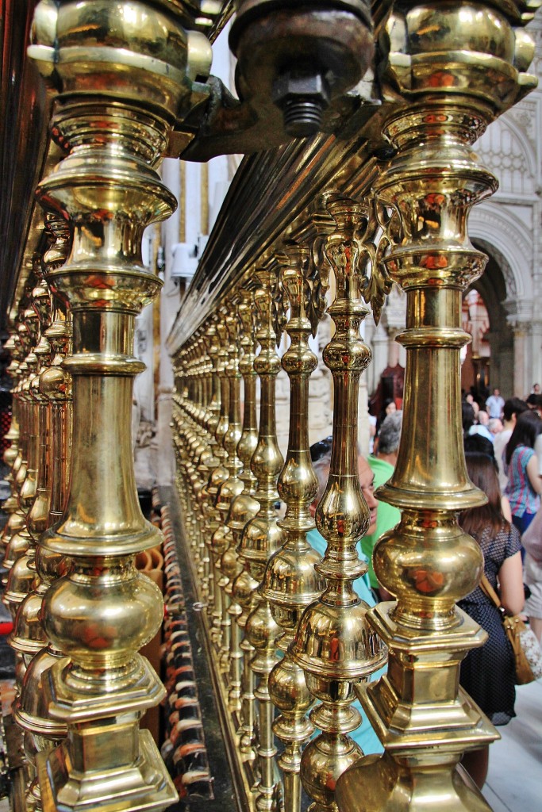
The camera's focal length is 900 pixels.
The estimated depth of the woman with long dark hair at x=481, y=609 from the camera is 3.79 m.
